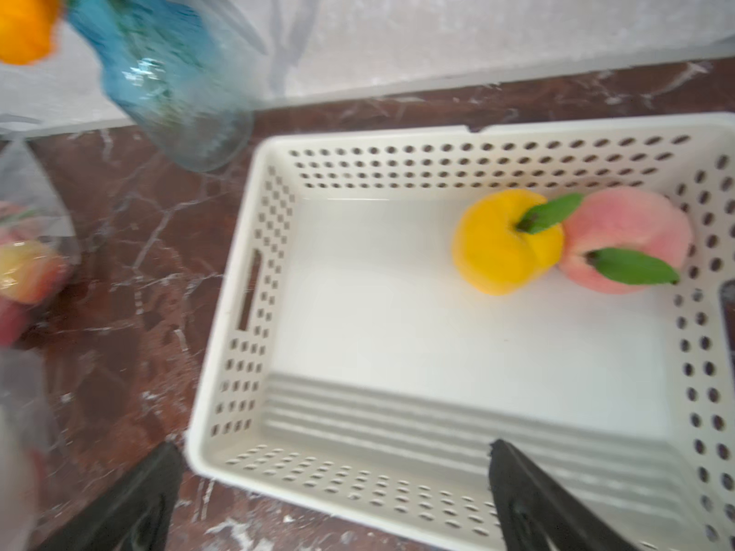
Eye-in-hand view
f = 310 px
When the gripper slides sideways to push the pink peach located at 626,233, which side of the gripper leads, left or right, from the camera's view? Answer: right
Would rotating the camera to the right push the pink peach located at 626,233 further from the centre of view? Answer: no
